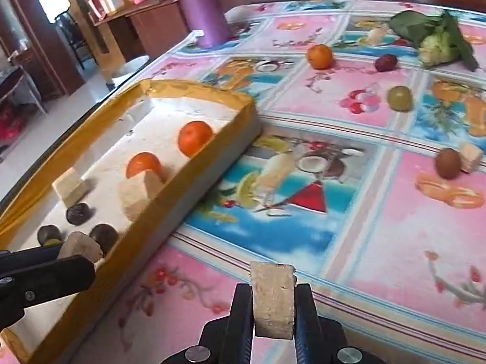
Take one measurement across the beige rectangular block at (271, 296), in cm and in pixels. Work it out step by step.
Actual span: about 2.8 cm
Endpoints: (270, 337), (272, 263)
Span in the image = sqrt((272 - 270)^2 + (337 - 263)^2) = 74 px
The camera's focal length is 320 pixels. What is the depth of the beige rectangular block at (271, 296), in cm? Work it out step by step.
Distance from the camera = focal length * actual span / span in the image = 320 * 2.8 / 74 = 12.1 cm
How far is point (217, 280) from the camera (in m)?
0.207
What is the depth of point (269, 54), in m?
0.416
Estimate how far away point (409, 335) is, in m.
0.154
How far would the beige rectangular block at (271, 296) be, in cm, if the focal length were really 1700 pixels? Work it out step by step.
Distance from the camera = focal length * actual span / span in the image = 1700 * 2.8 / 74 = 64.3 cm
